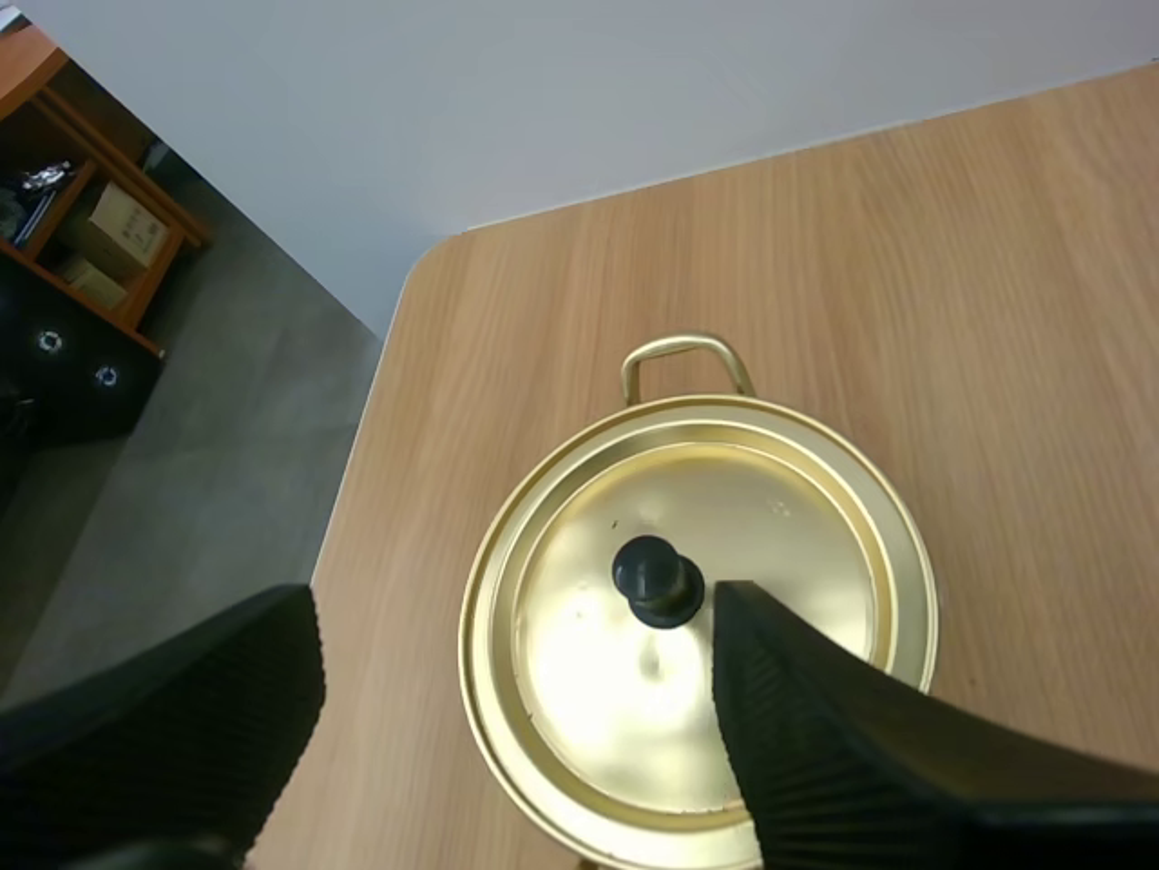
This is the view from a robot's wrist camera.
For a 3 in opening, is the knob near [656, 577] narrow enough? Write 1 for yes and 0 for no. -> 1
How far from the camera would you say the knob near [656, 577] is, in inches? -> 8.9 in
